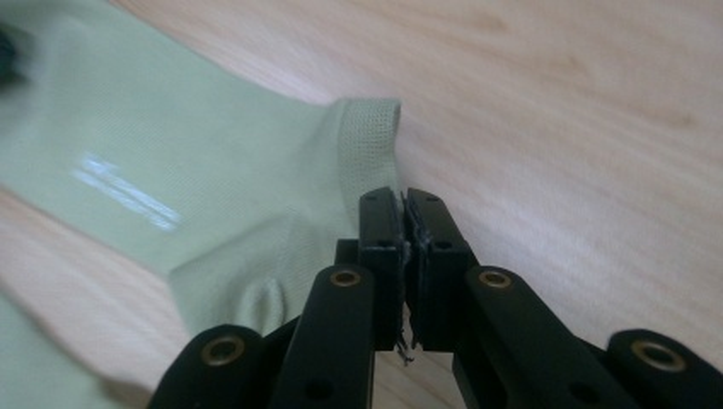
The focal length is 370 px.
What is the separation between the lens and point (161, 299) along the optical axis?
12.7cm

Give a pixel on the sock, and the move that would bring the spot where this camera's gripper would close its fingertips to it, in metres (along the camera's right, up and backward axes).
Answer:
(214,171), offset (-0.058, 0.018, -0.012)

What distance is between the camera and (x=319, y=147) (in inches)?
4.85

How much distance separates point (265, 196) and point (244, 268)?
0.024 m

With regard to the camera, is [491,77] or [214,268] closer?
[214,268]

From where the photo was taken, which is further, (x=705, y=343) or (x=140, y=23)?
(x=140, y=23)

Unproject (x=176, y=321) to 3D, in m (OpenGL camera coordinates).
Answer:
(-0.060, -0.038, -0.119)

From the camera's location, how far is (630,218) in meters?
0.141

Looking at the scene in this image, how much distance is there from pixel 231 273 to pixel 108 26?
0.121 m

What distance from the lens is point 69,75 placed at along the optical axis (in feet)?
0.453

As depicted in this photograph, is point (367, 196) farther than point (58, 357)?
No

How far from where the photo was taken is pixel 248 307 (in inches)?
4.21

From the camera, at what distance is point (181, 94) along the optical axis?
0.445ft

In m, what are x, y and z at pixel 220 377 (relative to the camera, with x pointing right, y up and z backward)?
(-0.020, -0.025, -0.053)

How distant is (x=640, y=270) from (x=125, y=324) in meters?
0.184

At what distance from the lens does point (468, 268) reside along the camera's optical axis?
0.245ft

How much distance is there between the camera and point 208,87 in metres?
0.139

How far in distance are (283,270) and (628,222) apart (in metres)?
0.129
